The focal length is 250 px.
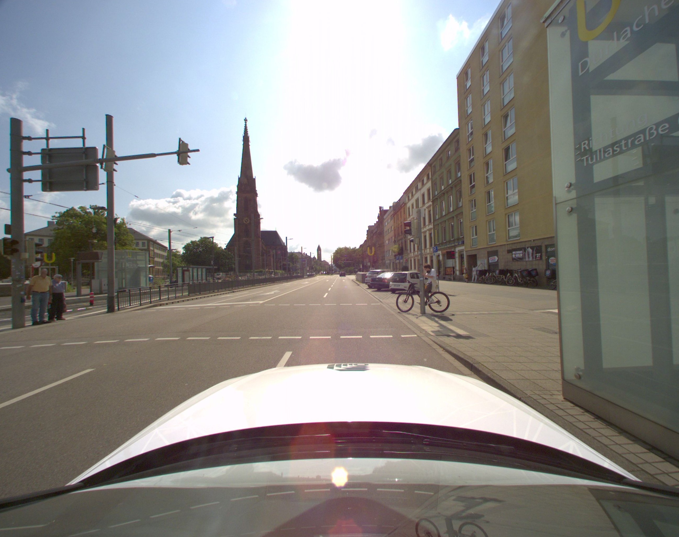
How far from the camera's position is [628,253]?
208 centimetres

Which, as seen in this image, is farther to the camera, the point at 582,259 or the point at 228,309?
the point at 228,309

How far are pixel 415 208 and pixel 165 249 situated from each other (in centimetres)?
3356

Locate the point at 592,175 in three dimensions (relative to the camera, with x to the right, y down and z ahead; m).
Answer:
(2.36, -0.86, 2.32)

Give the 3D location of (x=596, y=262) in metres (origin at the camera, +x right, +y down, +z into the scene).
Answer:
(2.38, -0.05, 2.30)

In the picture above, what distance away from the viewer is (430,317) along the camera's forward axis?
8.01 m

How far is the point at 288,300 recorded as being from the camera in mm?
13452

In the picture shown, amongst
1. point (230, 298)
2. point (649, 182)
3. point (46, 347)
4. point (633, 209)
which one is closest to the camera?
point (649, 182)

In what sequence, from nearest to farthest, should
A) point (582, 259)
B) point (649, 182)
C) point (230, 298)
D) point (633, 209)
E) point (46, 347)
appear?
1. point (649, 182)
2. point (633, 209)
3. point (582, 259)
4. point (46, 347)
5. point (230, 298)

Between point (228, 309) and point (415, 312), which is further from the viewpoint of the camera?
point (228, 309)

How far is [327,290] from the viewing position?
70.5 feet

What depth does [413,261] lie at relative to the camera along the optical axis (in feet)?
159

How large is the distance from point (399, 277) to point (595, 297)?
14828 mm

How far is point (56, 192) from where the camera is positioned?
9.24 metres

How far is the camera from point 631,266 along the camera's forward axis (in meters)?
2.04

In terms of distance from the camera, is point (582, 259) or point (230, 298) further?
point (230, 298)

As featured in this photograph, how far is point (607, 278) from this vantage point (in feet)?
7.34

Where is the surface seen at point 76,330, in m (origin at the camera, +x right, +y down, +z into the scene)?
(-7.90, 1.82, 7.84)

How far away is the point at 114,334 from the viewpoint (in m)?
6.76

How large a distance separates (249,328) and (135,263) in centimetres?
2802

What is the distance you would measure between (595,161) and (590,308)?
4.41 ft

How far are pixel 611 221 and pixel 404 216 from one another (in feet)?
173

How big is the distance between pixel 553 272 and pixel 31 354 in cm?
904
